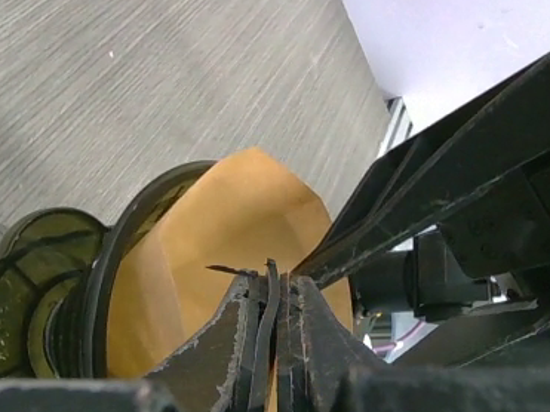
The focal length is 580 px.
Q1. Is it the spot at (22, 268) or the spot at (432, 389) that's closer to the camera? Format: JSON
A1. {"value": "spot at (432, 389)"}

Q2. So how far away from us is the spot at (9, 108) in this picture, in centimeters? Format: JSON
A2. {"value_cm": 31}

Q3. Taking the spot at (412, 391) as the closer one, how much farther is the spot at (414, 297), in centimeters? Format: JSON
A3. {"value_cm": 52}

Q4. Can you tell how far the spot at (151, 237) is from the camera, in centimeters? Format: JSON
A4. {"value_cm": 18}

